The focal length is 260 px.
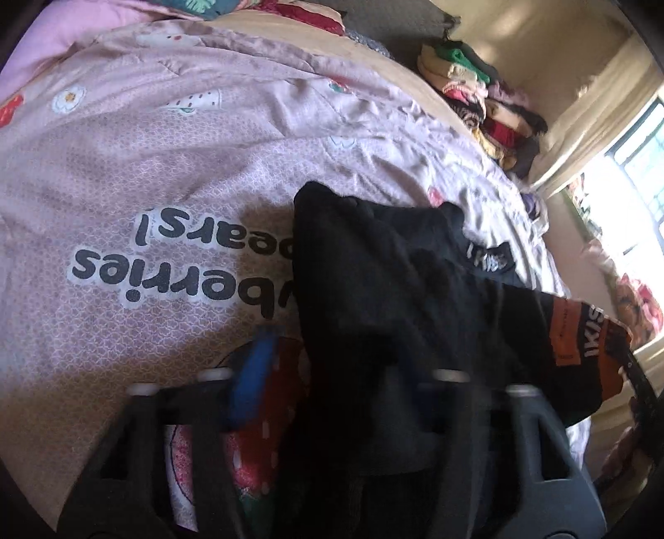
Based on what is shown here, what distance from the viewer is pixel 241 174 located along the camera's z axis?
0.494ft

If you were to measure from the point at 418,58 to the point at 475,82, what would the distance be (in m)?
0.473

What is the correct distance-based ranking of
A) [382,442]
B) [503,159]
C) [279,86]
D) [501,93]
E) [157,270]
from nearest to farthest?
[382,442]
[157,270]
[279,86]
[501,93]
[503,159]

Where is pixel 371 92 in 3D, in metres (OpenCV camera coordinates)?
(0.072, -0.306, 0.376)

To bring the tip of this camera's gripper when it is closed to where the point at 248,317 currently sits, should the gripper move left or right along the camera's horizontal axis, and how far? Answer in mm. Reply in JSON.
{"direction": "left", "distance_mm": 40}

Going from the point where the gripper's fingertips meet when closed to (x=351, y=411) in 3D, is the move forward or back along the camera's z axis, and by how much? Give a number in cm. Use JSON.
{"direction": "back", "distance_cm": 4.4}

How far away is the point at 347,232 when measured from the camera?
0.138 metres

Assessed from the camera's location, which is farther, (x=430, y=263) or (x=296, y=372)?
(x=430, y=263)

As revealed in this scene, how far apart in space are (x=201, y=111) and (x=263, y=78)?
12.6 cm

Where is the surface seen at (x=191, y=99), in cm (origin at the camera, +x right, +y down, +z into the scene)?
(-12.2, -14.5, 16.5)

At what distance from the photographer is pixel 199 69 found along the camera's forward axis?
202mm

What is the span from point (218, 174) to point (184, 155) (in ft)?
0.099

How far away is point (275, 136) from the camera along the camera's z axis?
0.629ft

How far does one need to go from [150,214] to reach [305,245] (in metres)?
0.088

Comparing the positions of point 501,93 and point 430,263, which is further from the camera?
point 501,93

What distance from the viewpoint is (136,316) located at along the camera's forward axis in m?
0.089

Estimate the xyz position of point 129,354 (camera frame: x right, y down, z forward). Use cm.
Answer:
(-8.7, 3.9, 8.0)

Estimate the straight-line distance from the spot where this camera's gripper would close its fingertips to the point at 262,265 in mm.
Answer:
51

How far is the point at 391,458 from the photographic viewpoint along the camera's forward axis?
7.2 centimetres

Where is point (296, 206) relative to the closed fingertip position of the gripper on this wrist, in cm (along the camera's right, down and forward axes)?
(-2.0, -6.8, 1.3)

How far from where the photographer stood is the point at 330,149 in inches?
8.46

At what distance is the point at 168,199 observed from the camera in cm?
12.0

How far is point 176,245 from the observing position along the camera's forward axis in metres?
0.114

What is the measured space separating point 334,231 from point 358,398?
8.3 cm

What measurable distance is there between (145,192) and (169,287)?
61 millimetres

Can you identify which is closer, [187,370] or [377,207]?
[187,370]

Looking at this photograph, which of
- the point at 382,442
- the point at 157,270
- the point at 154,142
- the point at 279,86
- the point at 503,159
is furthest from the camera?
the point at 503,159
